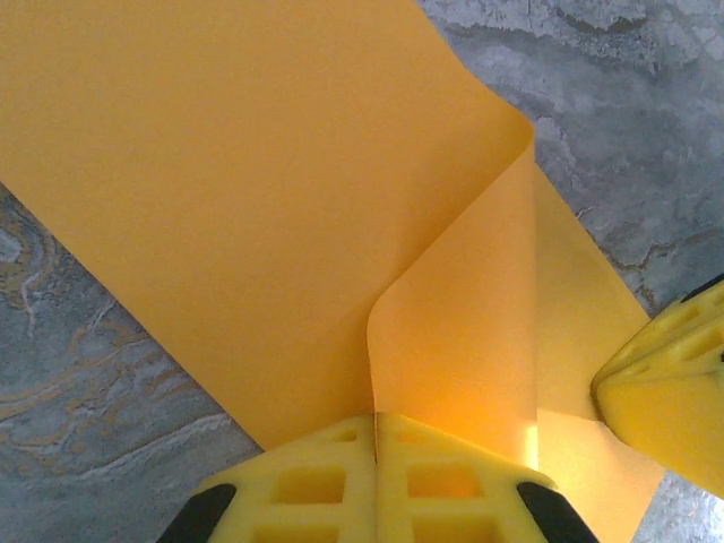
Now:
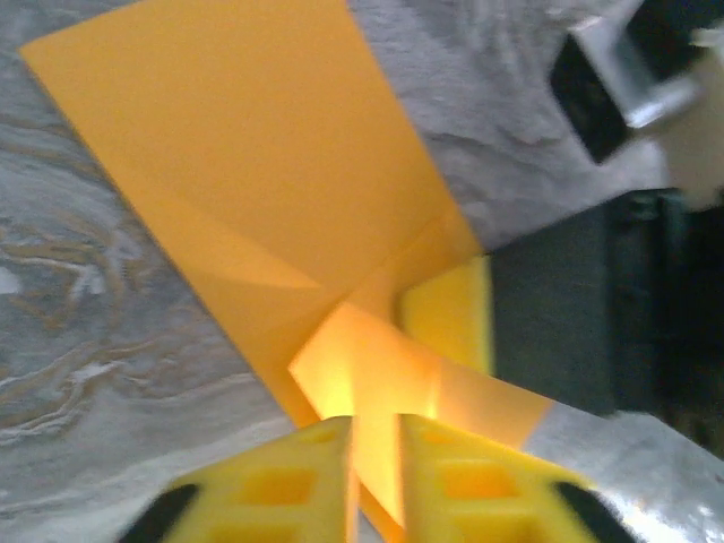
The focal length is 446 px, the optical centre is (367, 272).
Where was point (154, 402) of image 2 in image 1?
[72, 478]
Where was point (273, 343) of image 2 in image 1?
[254, 363]
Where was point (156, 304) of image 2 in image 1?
[58, 327]
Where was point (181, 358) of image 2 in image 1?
[109, 404]
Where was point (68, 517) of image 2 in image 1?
out of view
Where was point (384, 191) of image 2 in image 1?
[398, 117]
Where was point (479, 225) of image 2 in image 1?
[548, 152]
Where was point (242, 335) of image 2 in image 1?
[203, 357]
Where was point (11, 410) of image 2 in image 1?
out of view
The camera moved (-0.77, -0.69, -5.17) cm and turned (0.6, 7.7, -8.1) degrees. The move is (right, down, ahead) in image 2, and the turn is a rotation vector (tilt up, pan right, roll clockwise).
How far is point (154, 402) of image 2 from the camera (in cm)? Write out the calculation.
Match in image 1: (72, 478)
Lens distortion: small
With the camera's turn undone = (72, 478) rotated by (-0.6, -7.7, 8.1) degrees = (-56, 454)
Parallax in x = -56 − 154 = -210 px
Pixels from centre = -56 − 367 = -423 px
Depth = (focal length × move right − pixels from centre × move ahead) / parallax = (446 × (-0.77) − (-423) × (-5.17)) / (-210) = (-343.42 − 2186.91) / (-210) = -2530.33 / (-210) = 12.0 cm
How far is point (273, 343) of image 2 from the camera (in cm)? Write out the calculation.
Match in image 1: (254, 363)
Lens distortion: small
With the camera's turn undone = (254, 363) rotated by (-0.6, -7.7, 8.1) degrees = (175, 350)
Parallax in x = 175 − 273 = -98 px
Pixels from centre = 175 − 367 = -192 px
Depth = (focal length × move right − pixels from centre × move ahead) / parallax = (446 × (-0.77) − (-192) × (-5.17)) / (-98) = (-343.42 − 992.64) / (-98) = -1336.06 / (-98) = 13.6 cm
